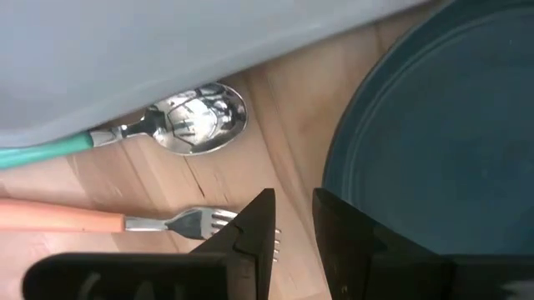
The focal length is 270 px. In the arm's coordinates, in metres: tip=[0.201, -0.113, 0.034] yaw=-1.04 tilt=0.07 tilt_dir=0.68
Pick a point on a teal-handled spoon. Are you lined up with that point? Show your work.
Teal-handled spoon: at (196, 117)
Going straight down, the gripper lands at: (287, 158)
Gap right in the image ≈ -0.047 m
Gap up in the image ≈ 0.026 m
Image right, in the arm's axes = (cos(yaw), sin(yaw)) = (cos(-1.04), sin(-1.04)) = (0.506, -0.862)
Image up, in the arm's axes = (-sin(yaw), cos(yaw)) = (0.862, 0.506)
Move = gap right × image right + gap up × image up = -0.047 × (0.506, -0.862) + 0.026 × (0.862, 0.506) = (-0.001, 0.054) m
Goal = tip + move = (0.201, -0.113) + (-0.001, 0.054) = (0.200, -0.059) m
Length of the move = √((-0.001)² + 0.054²) = 0.054 m
Lined up (within 0.02 m)? 0.054 ≥ 0.02, so no
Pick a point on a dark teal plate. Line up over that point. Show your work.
Dark teal plate: at (434, 142)
Going straight down, the gripper lands at: (287, 158)
Gap right in the image ≈ 0.081 m
Gap up in the image ≈ 0.011 m
Image right, in the arm's axes = (cos(yaw), sin(yaw)) = (cos(-1.04), sin(-1.04)) = (0.506, -0.862)
Image up, in the arm's axes = (-sin(yaw), cos(yaw)) = (0.862, 0.506)
Move = gap right × image right + gap up × image up = 0.081 × (0.506, -0.862) + 0.011 × (0.862, 0.506) = (0.050, -0.064) m
Goal = tip + move = (0.201, -0.113) + (0.050, -0.064) = (0.251, -0.177) m
Length of the move = √(0.050² + (-0.064)²) = 0.081 m
Lined up to begin with (within 0.02 m)? 0.081 ≥ 0.02, so no
